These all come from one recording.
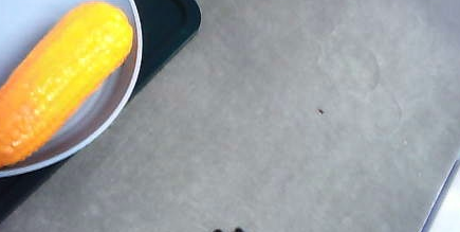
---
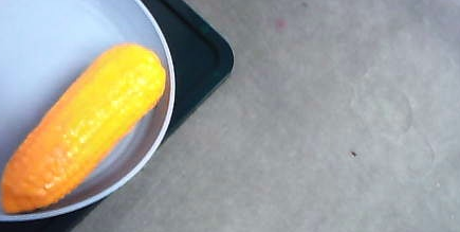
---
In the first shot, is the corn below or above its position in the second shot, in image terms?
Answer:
above
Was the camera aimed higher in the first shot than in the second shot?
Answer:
no
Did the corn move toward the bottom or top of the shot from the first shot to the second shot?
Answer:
bottom
